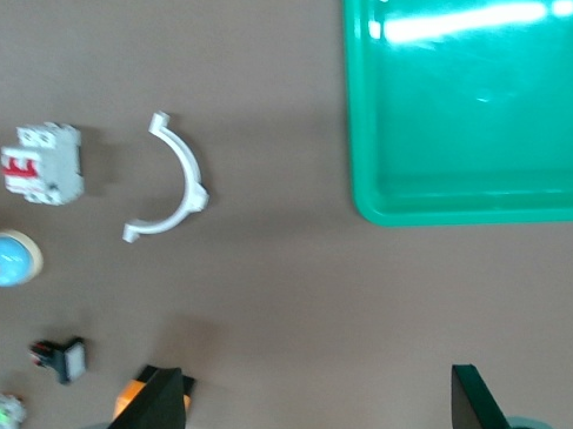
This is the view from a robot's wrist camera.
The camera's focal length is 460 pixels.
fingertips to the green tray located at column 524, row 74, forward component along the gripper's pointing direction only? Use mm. 312 mm.
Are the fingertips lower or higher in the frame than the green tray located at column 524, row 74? Lower.
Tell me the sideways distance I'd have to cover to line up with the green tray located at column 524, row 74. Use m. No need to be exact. 0.19 m right.
